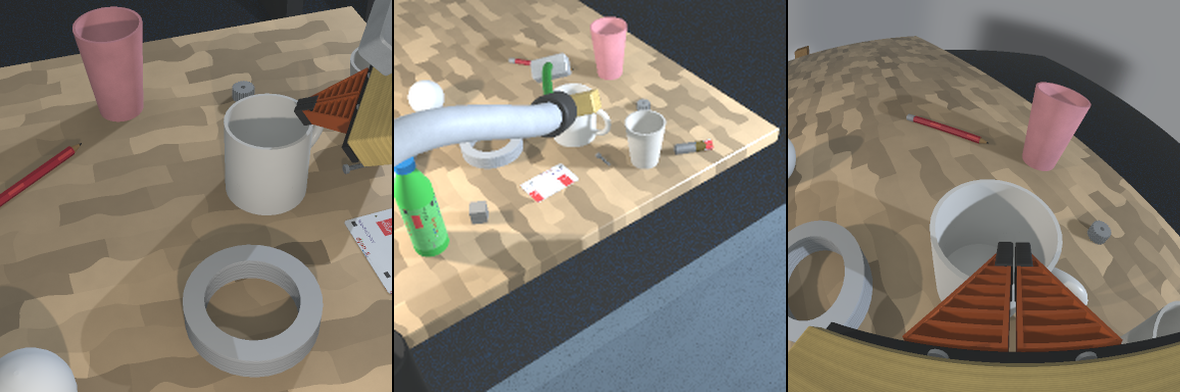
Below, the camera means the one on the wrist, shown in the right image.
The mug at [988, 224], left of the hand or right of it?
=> I'm going with left.
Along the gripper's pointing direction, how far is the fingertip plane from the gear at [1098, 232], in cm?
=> It's 13.1 centimeters.
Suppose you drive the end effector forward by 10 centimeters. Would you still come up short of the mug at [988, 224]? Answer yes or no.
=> no
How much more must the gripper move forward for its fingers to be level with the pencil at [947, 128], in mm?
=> That'd be 246 millimeters.
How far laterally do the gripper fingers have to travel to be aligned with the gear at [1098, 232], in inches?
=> Just about 3.7 inches to the right.
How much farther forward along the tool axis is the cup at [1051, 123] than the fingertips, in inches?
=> It's 7.1 inches.
